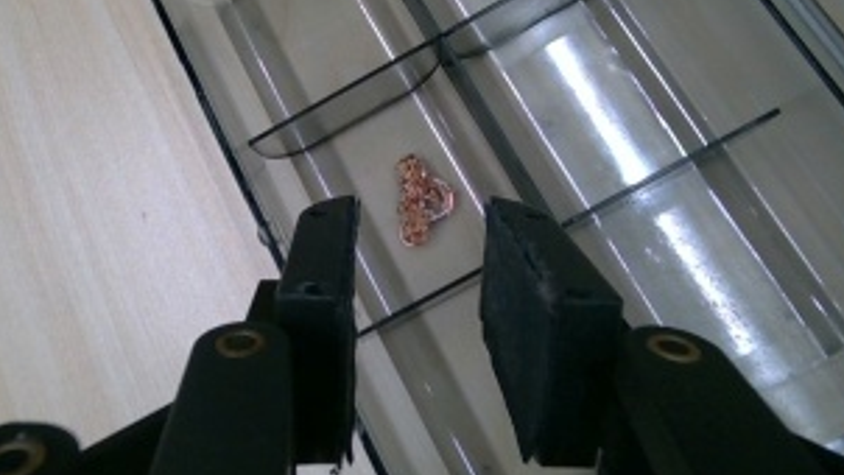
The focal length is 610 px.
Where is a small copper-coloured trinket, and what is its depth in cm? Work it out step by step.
Location: (420, 199)
Endpoints: (423, 159), (428, 237)
Size in pixels = √((428 - 423)² + (237 - 159)²) = 78 px
True size ≈ 2.3 cm
Distance = focal length · true size / size in pixels = 610 · 2.3 / 78 = 18.0 cm
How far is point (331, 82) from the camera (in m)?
0.189
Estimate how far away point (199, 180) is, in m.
0.193
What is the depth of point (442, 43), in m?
0.166
